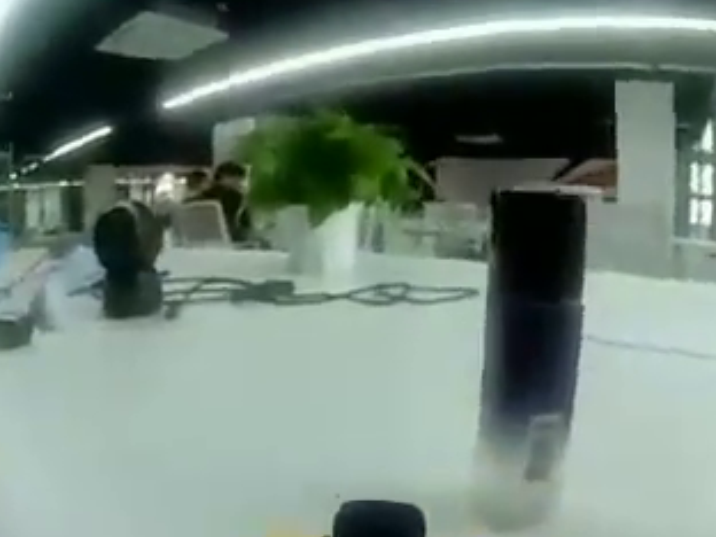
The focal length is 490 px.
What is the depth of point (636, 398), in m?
0.300
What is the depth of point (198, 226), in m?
3.514
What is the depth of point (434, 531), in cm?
17.2
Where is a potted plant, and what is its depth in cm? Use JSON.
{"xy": [322, 164], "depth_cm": 82.4}
